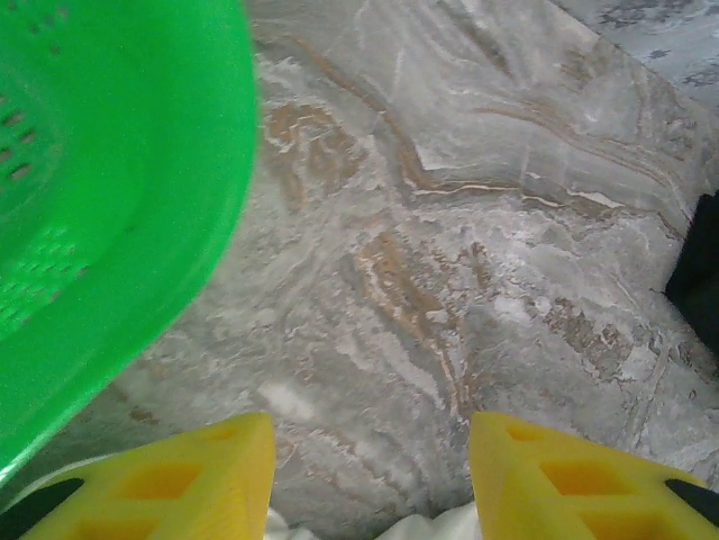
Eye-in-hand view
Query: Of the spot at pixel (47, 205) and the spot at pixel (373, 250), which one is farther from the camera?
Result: That would be the spot at pixel (373, 250).
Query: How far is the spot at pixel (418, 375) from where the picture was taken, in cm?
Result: Estimated at 25.3 cm.
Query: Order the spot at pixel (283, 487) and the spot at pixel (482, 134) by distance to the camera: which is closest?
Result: The spot at pixel (283, 487), by the look of it.
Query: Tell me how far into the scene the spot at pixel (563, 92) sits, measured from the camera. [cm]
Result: Somewhere near 28.9 cm.
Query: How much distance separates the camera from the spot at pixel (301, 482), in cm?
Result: Its depth is about 22.2 cm.
